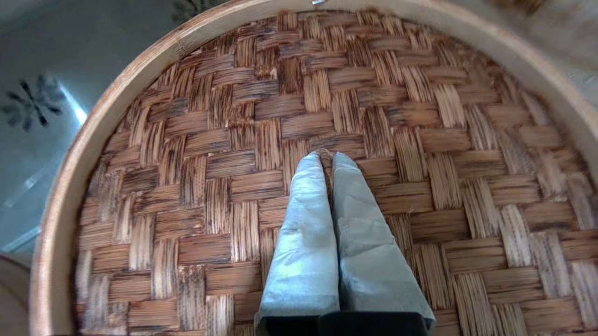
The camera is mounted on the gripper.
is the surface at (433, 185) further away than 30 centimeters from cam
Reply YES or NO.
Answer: NO
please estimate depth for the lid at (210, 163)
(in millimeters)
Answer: 153 millimeters
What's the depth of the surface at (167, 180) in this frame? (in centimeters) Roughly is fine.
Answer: 15 centimeters
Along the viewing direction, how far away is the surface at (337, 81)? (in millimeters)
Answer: 164 millimeters
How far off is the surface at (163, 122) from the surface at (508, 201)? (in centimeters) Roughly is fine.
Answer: 18 centimeters
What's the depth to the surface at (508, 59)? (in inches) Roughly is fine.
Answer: 7 inches
